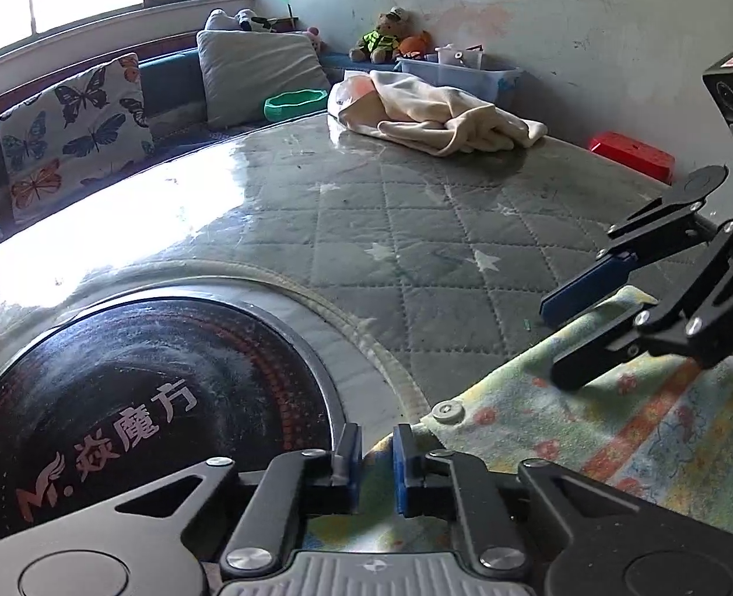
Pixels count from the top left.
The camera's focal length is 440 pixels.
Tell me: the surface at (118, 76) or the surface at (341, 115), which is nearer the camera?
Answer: the surface at (341, 115)
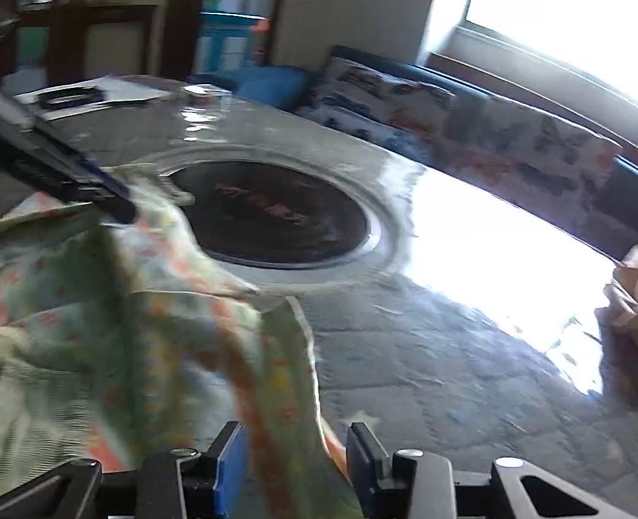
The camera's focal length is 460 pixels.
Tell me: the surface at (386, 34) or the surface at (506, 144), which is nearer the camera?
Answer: the surface at (506, 144)
